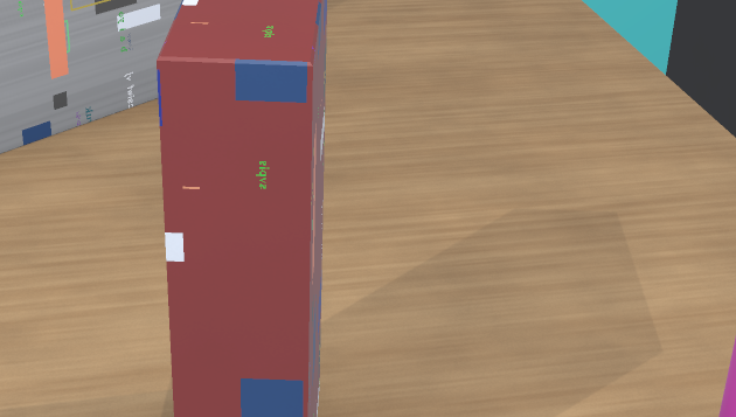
Which is more close to camera, the box @ [245, 222] or point [130, 58]?
Answer: box @ [245, 222]
Does point [224, 209] or point [129, 16] sit farther from the camera?
Answer: point [129, 16]
how far between point [129, 16] and the box @ [245, 222]
I need it in centimetres. Number only.
Answer: 35.6
Could you figure out which of point [164, 124] and point [552, 178] is farther away?
Answer: point [552, 178]
How far from point [164, 124] is point [552, 178], in centimetres? Number only.
Answer: 33.9
the depth at point [244, 405], in centimetres? Number only.
Answer: 35.8
how far point [244, 405] from point [224, 209]
I need it in centimetres. Number only.
Answer: 6.3
